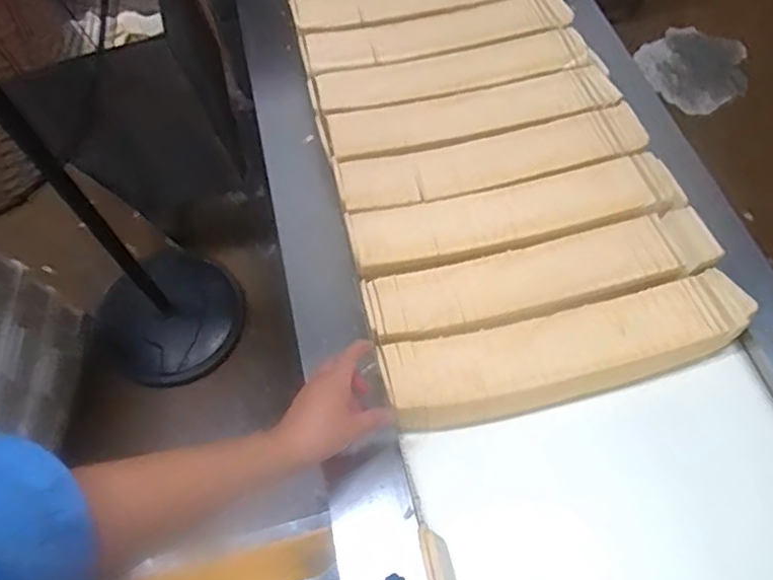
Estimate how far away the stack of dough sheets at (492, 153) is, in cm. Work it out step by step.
Opposite edges: (339, 193), (643, 127)
True size ≈ 38.2 cm
Size in the image = √((643 - 339)² + (193 - 127)²) = 311 px
Focal length ≈ 610 px
Distance = focal length × true size / size in the image = 610 × 38.2 / 311 = 74.9 cm
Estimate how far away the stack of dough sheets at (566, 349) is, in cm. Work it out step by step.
Opposite edges: (387, 394), (757, 308)
True size ≈ 39.2 cm
Size in the image = √((757 - 387)² + (394 - 308)²) = 380 px
Distance = focal length × true size / size in the image = 610 × 39.2 / 380 = 62.9 cm
